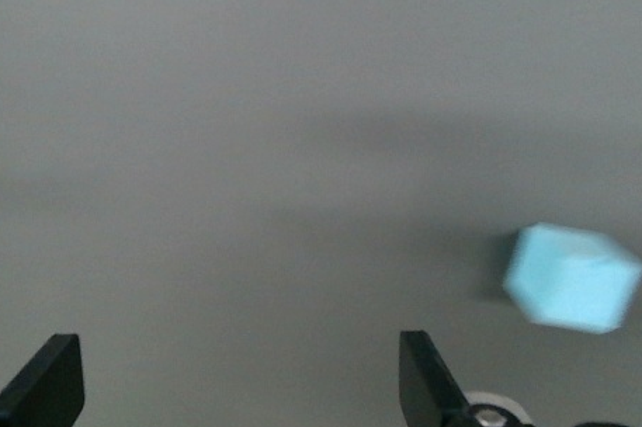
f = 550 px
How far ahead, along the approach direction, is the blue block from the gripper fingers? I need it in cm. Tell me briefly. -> Roughly 23.9 cm.
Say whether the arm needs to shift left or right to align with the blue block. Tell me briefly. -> The blue block? right.
